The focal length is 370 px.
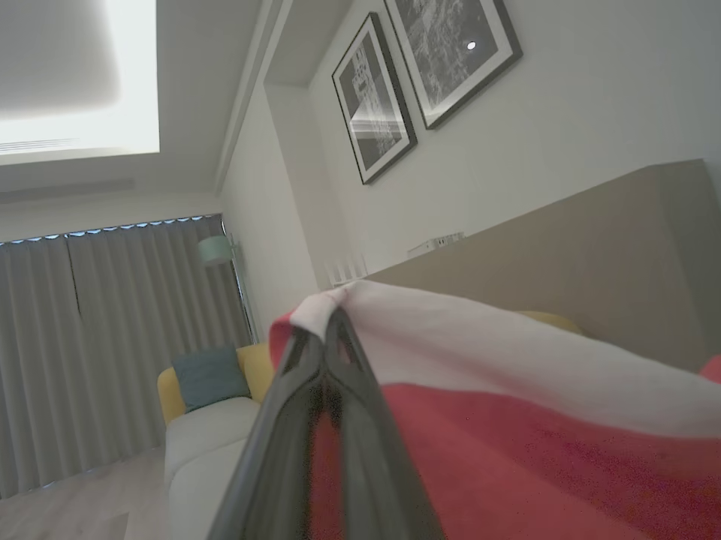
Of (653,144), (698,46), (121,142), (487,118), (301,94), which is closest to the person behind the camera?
(698,46)

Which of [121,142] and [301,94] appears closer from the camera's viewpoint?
[301,94]

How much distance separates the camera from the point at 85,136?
100.16 inches

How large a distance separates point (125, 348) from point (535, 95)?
3556 mm

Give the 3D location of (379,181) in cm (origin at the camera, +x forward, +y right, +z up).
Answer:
(183.4, 8.9, 43.4)

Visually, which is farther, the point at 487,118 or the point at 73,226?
the point at 73,226

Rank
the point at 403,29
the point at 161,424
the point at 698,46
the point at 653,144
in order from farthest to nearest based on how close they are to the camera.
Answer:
1. the point at 161,424
2. the point at 403,29
3. the point at 653,144
4. the point at 698,46

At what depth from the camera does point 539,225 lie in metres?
0.894

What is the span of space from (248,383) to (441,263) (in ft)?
6.456

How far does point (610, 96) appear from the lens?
3.185 ft

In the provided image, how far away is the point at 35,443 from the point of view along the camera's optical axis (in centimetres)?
262.6

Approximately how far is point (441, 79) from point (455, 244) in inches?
25.78

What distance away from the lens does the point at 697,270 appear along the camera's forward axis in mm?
693

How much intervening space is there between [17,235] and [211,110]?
2.156m

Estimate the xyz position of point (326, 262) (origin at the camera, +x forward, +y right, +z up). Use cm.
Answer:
(206.7, -19.5, 4.0)

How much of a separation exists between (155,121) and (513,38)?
7.883 feet

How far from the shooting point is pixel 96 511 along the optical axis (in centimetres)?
187.8

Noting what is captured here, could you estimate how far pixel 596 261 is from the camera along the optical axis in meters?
0.808

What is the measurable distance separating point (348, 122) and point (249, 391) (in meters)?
1.931

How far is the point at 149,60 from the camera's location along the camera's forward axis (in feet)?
6.635

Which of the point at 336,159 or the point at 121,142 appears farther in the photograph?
the point at 121,142

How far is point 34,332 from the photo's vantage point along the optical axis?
9.225ft

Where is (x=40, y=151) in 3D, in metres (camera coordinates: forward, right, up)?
(2.438, -2.353, 0.884)
